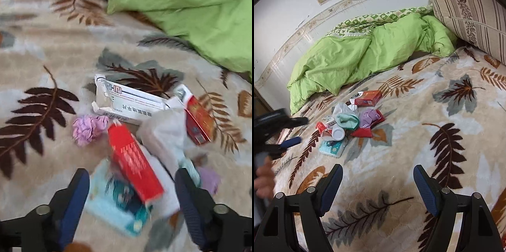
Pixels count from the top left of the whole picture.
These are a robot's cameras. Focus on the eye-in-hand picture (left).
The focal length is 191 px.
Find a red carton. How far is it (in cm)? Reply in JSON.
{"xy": [135, 164], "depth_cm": 15.7}
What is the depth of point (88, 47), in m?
0.26
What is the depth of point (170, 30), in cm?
41.0
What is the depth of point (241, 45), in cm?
42.6
